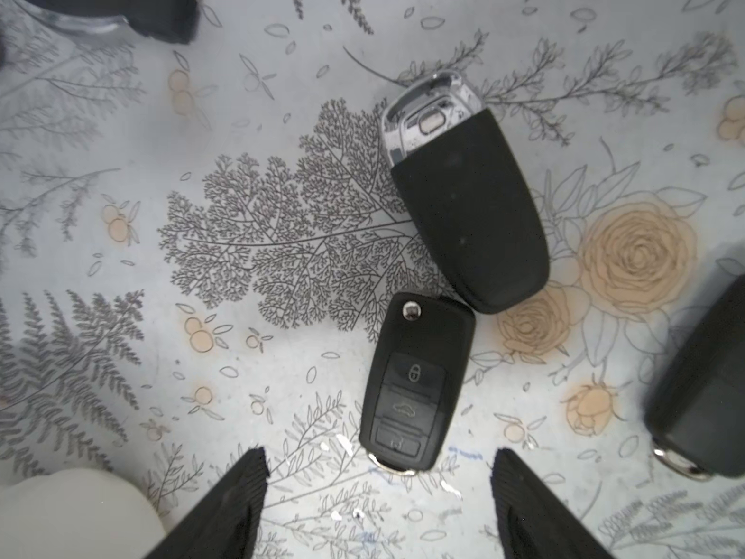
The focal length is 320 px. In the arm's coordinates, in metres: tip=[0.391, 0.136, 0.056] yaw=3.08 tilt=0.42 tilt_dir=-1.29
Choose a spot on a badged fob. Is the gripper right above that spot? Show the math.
Badged fob: at (741, 380)
Spot straight below the gripper: (390, 425)
Offset right in the image: about 0.114 m
Offset up in the image: about 0.022 m
Image right, in the arm's axes = (cos(yaw), sin(yaw)) = (cos(3.08), sin(3.08)) = (-0.998, 0.062)
Image up, in the arm's axes = (-sin(yaw), cos(yaw)) = (-0.062, -0.998)
Move = offset right * image right + offset up * image up = 0.114 * (-0.998, 0.062) + 0.022 * (-0.062, -0.998) = (-0.115, -0.015) m
Target = tip + move = (0.391, 0.136) + (-0.115, -0.015) = (0.276, 0.121) m
Length of the move = sqrt((-0.115)^2 + (-0.015)^2) = 0.116 m
Lined up (within 0.02 m)? 0.116 >= 0.02, so no
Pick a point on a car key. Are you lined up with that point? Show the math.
Car key: at (416, 380)
Spot straight below the gripper: (390, 425)
Offset right in the image: about 0.009 m
Offset up in the image: about 0.017 m
Image right, in the arm's axes = (cos(yaw), sin(yaw)) = (cos(3.08), sin(3.08)) = (-0.998, 0.062)
Image up, in the arm's axes = (-sin(yaw), cos(yaw)) = (-0.062, -0.998)
Move = offset right * image right + offset up * image up = 0.009 * (-0.998, 0.062) + 0.017 * (-0.062, -0.998) = (-0.010, -0.016) m
Target = tip + move = (0.391, 0.136) + (-0.010, -0.016) = (0.381, 0.120) m
Length of the move = sqrt((-0.010)^2 + (-0.016)^2) = 0.019 m
Lined up (within 0.02 m)? 0.019 < 0.02, so yes
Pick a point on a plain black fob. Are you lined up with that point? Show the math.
Plain black fob: at (470, 211)
Spot straight below the gripper: (390, 425)
Offset right in the image: about 0.027 m
Offset up in the image: about 0.073 m
Image right, in the arm's axes = (cos(yaw), sin(yaw)) = (cos(3.08), sin(3.08)) = (-0.998, 0.062)
Image up, in the arm's axes = (-sin(yaw), cos(yaw)) = (-0.062, -0.998)
Move = offset right * image right + offset up * image up = 0.027 * (-0.998, 0.062) + 0.073 * (-0.062, -0.998) = (-0.031, -0.071) m
Target = tip + move = (0.391, 0.136) + (-0.031, -0.071) = (0.360, 0.065) m
Length of the move = sqrt((-0.031)^2 + (-0.071)^2) = 0.077 m
Lined up (within 0.02 m)? 0.077 >= 0.02, so no
